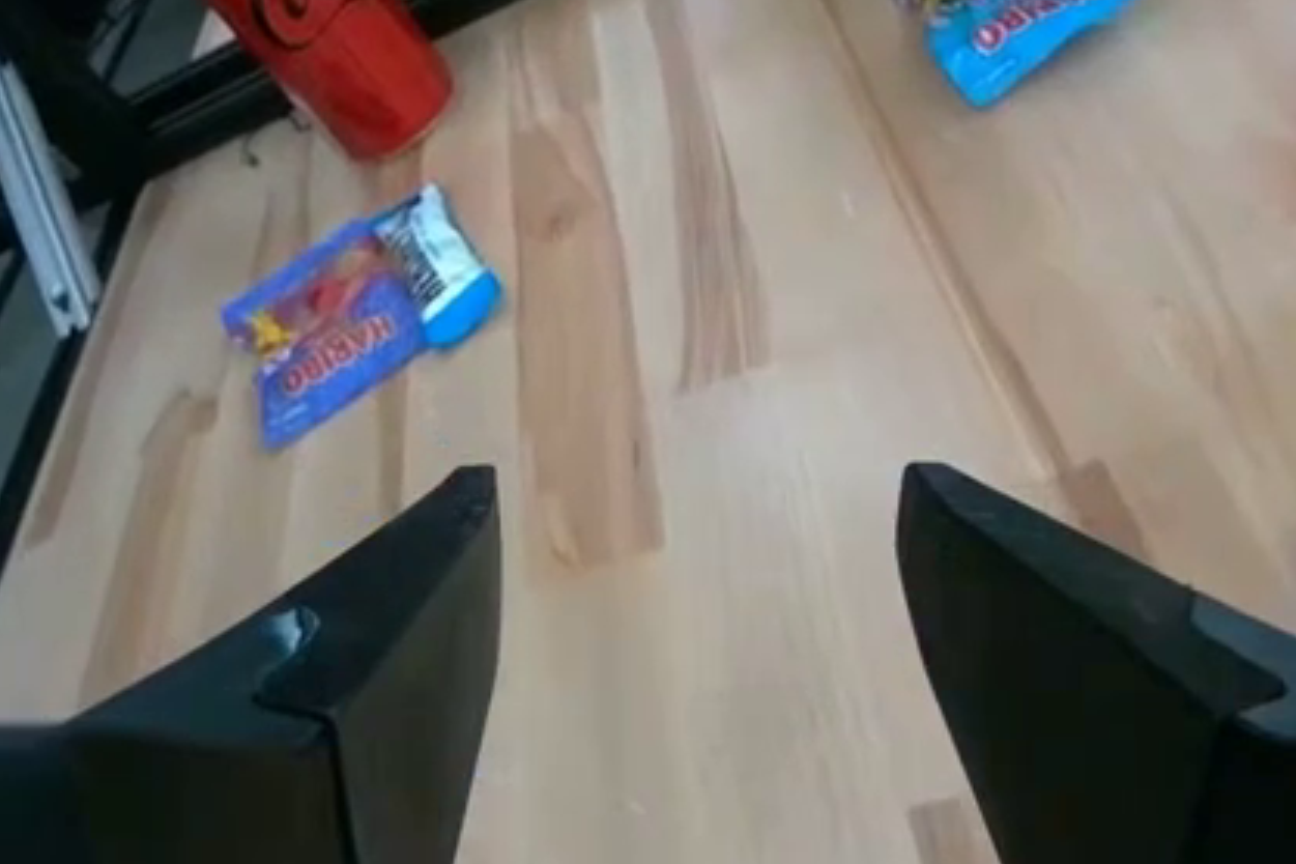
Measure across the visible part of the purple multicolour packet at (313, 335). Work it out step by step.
Real size ≈ 6.9 cm
Opposite edges: (258, 371), (403, 279)
Size in pixels = √((403 − 258)² + (371 − 279)²) = 172 px
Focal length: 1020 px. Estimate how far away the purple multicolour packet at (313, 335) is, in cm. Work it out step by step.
Depth = focal length × real size / size in pixels = 1020 × 6.9 / 172 = 40.9 cm
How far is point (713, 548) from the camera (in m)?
0.266
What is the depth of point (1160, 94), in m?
0.295
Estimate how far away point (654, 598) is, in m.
0.264
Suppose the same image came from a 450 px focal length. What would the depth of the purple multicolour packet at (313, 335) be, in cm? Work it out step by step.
Depth = focal length × real size / size in pixels = 450 × 6.9 / 172 = 18.1 cm
